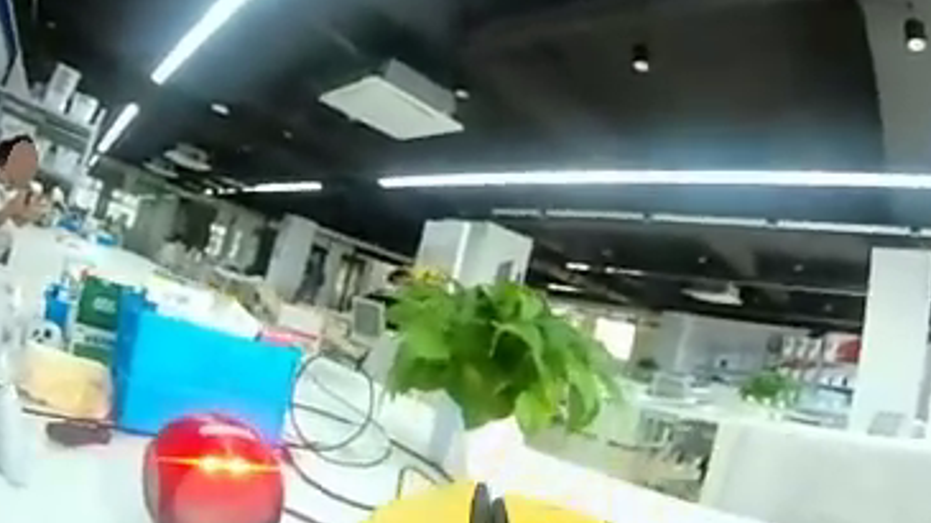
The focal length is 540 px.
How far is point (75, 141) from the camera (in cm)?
409.7
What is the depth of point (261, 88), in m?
4.576
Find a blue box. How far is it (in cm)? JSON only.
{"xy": [200, 371], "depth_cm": 53.0}
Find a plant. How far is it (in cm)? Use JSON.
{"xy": [498, 350], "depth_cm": 71.9}
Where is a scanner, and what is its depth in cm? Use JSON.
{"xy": [210, 516], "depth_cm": 24.1}
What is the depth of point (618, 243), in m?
5.257
